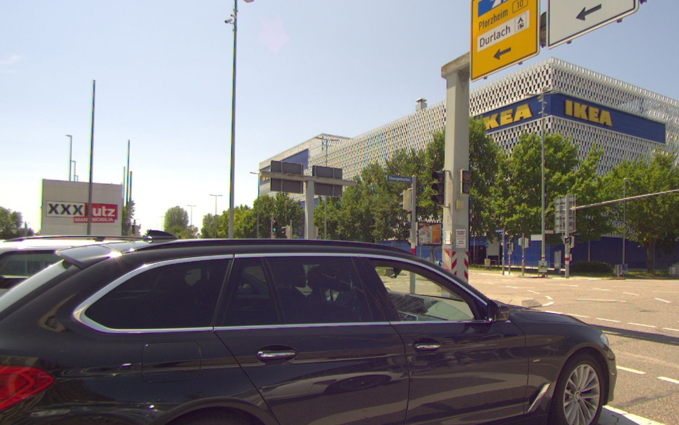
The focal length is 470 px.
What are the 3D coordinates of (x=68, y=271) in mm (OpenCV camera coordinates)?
(-1188, 249, 2056)

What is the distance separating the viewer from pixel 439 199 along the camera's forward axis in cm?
1138

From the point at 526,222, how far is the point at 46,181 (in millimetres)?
44501

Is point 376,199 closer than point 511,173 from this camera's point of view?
No

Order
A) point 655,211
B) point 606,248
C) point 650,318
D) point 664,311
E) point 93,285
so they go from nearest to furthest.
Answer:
point 93,285, point 650,318, point 664,311, point 655,211, point 606,248

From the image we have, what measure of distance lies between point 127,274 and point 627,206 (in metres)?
59.2

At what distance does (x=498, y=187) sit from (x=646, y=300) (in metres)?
42.5

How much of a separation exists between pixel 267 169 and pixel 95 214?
48.8 ft

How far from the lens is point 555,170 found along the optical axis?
4989 cm

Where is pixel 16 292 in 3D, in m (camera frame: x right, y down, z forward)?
(-1.48, 0.35, 2.14)

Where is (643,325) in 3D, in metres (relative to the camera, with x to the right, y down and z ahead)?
(5.74, 2.05, 8.75)

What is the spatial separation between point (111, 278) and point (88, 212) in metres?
35.4

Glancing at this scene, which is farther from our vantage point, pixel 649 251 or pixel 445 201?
pixel 649 251

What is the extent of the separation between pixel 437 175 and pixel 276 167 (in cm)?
1803

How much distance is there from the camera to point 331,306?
13.2 feet

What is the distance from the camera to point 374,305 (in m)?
3.88

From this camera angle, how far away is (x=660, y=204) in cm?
4857

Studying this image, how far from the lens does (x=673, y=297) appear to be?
1438 cm

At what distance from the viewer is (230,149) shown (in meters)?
23.5

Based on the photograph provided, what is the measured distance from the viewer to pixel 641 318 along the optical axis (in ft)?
31.9

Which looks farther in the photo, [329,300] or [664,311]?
[664,311]

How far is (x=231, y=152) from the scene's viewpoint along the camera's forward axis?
23.5 metres

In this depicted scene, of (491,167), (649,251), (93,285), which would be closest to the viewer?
(93,285)
